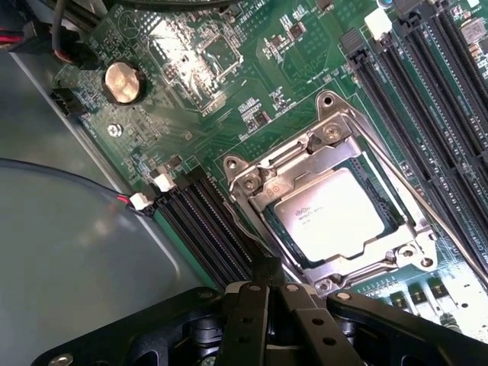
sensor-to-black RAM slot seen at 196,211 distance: 0.17 m
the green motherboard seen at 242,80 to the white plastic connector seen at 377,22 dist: 0.06 m
